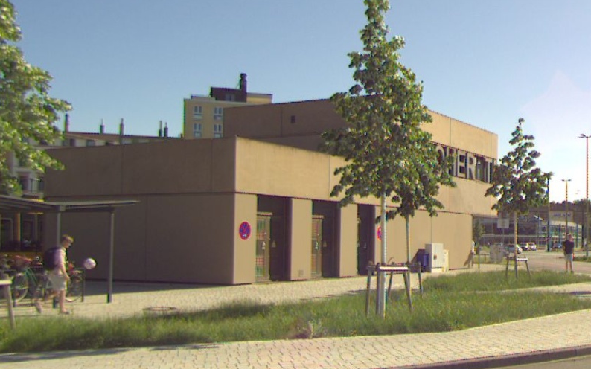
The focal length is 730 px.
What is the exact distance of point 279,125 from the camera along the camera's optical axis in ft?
115

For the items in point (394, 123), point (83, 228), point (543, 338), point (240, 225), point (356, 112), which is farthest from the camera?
point (83, 228)

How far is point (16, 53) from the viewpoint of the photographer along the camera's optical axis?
13.5 meters

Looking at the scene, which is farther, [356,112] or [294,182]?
[294,182]

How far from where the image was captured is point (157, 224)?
2610 cm

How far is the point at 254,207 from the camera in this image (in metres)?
25.5

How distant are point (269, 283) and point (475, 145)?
2038cm

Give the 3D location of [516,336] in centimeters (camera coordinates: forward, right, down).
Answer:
(976, 304, 204)

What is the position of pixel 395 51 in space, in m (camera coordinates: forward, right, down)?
(13.85, 1.88, -2.41)

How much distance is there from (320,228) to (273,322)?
1660cm

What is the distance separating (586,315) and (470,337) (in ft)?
12.8

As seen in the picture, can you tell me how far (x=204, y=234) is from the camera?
24844mm

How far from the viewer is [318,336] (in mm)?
10854

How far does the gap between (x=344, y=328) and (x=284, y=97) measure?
78.3ft

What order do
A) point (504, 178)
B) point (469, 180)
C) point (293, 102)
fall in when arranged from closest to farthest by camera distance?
point (504, 178), point (293, 102), point (469, 180)

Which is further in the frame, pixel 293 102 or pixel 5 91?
pixel 293 102

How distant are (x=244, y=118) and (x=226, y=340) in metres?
25.8

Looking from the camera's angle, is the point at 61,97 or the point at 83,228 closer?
the point at 61,97

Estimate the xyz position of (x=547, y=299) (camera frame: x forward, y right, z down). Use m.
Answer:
(15.83, 5.66, 2.51)

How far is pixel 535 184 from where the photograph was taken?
25298mm

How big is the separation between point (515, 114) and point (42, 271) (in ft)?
52.2

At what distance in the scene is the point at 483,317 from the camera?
12.9m

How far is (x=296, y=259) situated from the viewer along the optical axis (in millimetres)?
26756
